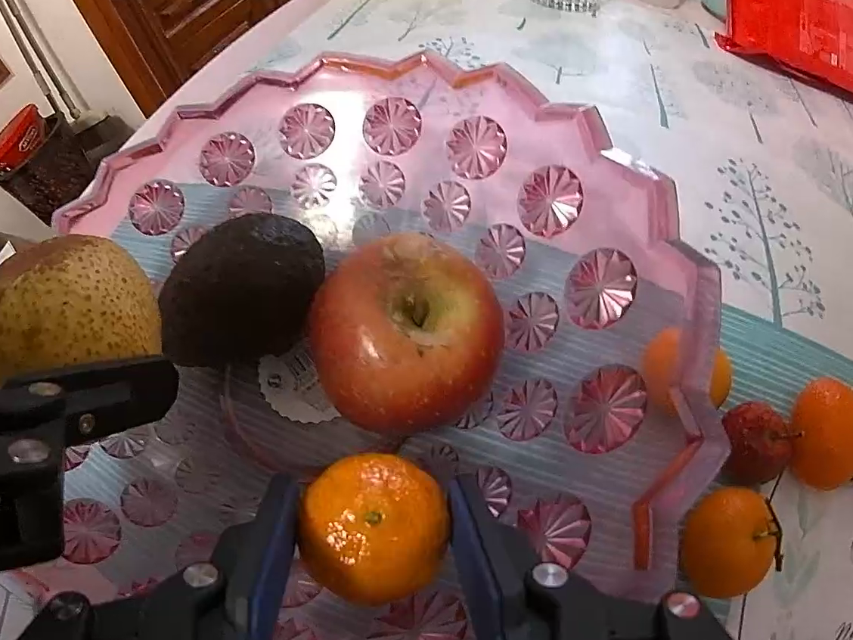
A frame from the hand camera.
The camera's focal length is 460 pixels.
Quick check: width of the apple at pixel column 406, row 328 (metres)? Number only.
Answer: 0.062
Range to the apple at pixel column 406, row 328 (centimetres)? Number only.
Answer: 13.2
